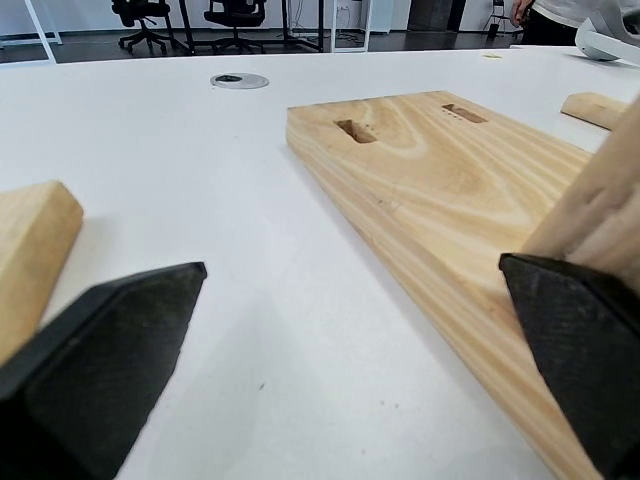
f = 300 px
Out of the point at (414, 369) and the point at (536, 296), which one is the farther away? The point at (414, 369).
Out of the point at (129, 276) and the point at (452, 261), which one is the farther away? The point at (452, 261).
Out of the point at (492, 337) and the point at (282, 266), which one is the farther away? The point at (282, 266).
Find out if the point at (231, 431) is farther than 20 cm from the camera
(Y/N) N.
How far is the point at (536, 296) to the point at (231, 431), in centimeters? Approx. 9.3 cm.
